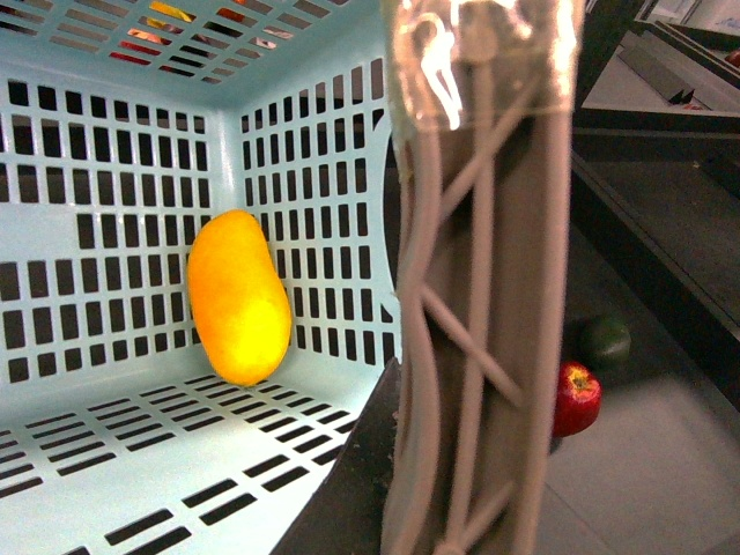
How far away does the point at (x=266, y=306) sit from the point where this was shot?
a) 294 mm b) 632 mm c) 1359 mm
a
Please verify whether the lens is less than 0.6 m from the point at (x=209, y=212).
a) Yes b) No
a
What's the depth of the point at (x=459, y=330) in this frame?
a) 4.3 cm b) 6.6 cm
b
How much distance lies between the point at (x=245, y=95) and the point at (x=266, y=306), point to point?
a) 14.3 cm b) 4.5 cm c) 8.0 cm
a
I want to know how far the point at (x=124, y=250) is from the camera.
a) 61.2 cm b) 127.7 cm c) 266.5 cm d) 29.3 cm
d
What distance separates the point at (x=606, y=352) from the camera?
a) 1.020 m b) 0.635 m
b
